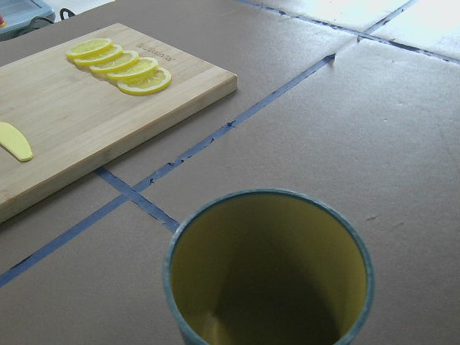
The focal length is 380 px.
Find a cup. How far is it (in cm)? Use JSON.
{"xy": [293, 319], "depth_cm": 22.6}
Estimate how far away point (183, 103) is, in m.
0.386
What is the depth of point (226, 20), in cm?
56.3
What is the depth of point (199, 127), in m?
0.379
